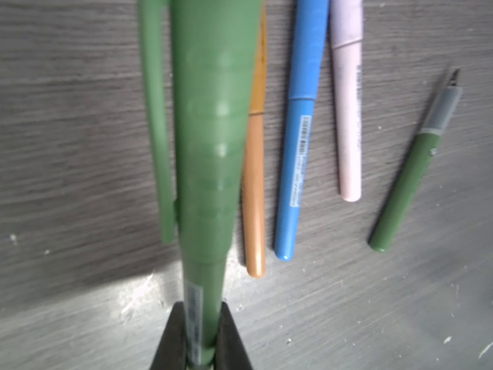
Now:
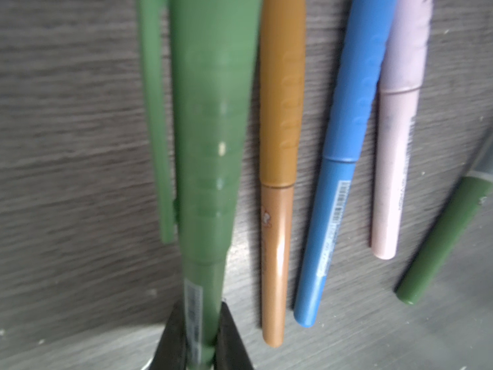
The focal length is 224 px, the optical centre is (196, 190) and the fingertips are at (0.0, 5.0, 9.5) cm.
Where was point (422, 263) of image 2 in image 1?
[389, 213]
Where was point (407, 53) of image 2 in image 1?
[346, 11]
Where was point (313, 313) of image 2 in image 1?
[291, 246]
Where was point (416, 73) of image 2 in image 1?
[355, 27]
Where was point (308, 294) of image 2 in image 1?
[285, 228]
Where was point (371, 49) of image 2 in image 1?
[316, 3]
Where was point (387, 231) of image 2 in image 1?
[351, 173]
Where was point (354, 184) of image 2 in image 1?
[318, 131]
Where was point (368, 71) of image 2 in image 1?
[316, 21]
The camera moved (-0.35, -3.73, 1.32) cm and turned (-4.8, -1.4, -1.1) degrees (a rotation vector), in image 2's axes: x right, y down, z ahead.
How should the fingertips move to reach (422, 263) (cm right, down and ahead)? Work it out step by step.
Match in image 1: (389, 213)
Lens distortion: small
Without the rotation = (389, 213) rotated by (4.8, 1.4, 1.1) degrees = (397, 198)
Disparity in y = 198 - 263 = -65 px
Pixels from centre = 198 - 190 = 8 px
Depth = (focal length * move down - pixels from centre * move ahead) / disparity = (224 * (-3.73) - 8 * 1.32) / (-65) = (-835.52 - 10.56) / (-65) = -846.08 / (-65) = 13.0 cm
Right of the camera ~ 13.2 cm
Down from the camera ~ 4.0 cm
From the fingertips = (right, down, depth) - fingertips = (13.2, 4.0, 13.0) - (0.0, 5.0, 9.5) = (13.2, -1.0, 3.5) cm
Between the fingers? no
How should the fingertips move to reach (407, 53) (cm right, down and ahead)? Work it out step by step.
Match in image 1: (346, 11)
Lens distortion: small, but non-square pixels can throw off triangulation
Depth ~ 8.4 cm
Right of the camera ~ 7.9 cm
Down from the camera ~ -4.8 cm
From the fingertips = (right, down, depth) - fingertips = (7.9, -4.8, 8.4) - (0.0, 5.0, 9.5) = (7.9, -9.8, -1.1) cm
Between the fingers? no
